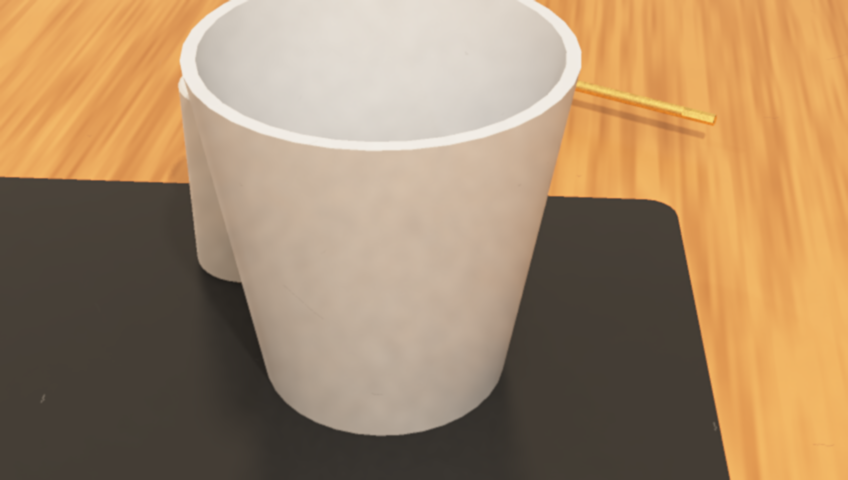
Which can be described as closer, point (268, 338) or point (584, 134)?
point (268, 338)

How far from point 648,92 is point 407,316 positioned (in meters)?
0.192

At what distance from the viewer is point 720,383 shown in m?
0.308

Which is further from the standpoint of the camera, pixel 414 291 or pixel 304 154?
pixel 414 291

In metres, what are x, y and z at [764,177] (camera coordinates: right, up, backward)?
(0.102, 0.019, -0.384)

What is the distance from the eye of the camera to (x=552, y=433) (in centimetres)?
29.2

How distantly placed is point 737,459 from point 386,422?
79 millimetres

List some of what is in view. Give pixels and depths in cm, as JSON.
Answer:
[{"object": "cup", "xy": [382, 227], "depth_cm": 24.7}]

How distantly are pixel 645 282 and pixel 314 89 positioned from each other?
0.102m

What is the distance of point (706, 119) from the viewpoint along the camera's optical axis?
391mm

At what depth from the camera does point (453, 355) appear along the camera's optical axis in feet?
0.914

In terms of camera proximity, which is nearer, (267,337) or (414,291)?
(414,291)

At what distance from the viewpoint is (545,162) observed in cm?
26.0

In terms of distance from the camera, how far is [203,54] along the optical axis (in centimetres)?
27.2

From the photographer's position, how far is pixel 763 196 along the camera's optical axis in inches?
14.79

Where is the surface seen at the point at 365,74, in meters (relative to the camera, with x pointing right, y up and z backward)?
(-0.014, 0.040, -0.310)

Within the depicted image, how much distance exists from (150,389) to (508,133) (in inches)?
4.54

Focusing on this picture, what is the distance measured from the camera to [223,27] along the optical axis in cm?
28.2
